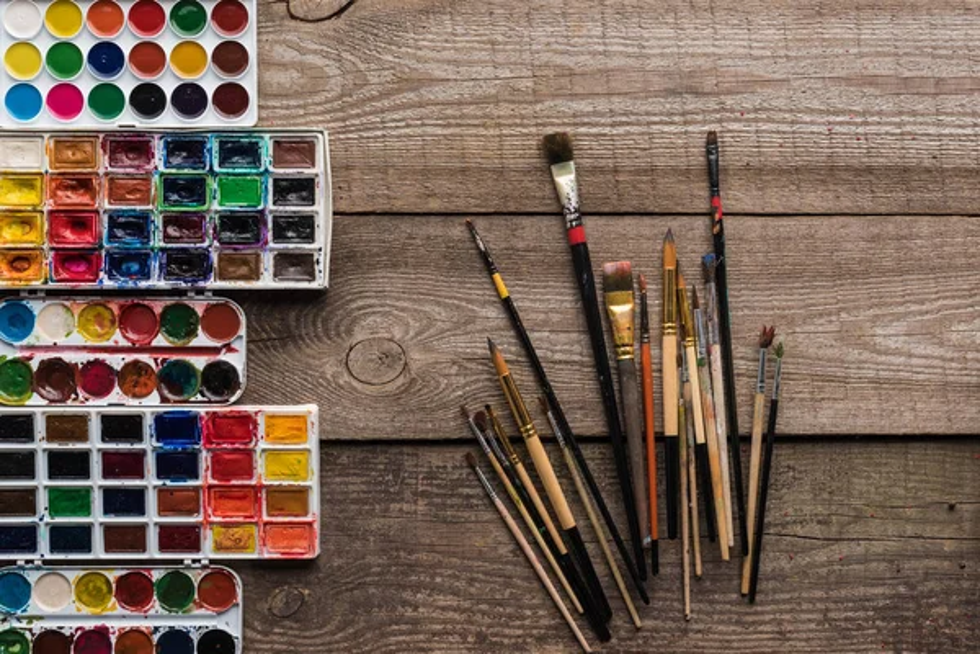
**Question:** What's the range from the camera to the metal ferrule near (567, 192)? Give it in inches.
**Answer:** 34.7 inches

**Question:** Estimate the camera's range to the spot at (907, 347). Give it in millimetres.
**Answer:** 893 millimetres

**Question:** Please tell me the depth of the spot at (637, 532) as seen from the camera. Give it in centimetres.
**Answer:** 87.1 centimetres

